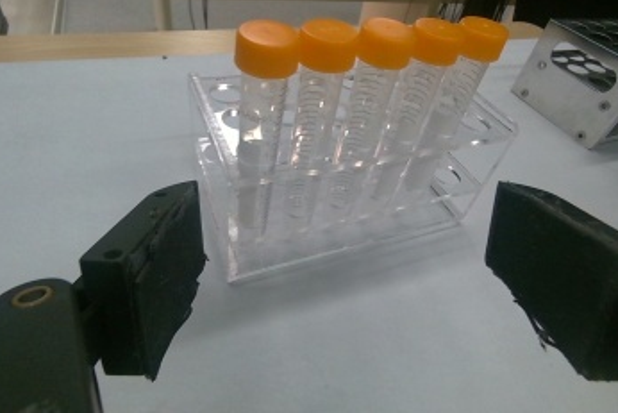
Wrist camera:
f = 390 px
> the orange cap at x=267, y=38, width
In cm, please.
About 1.9 cm.
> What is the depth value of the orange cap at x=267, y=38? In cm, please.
About 12.0 cm.
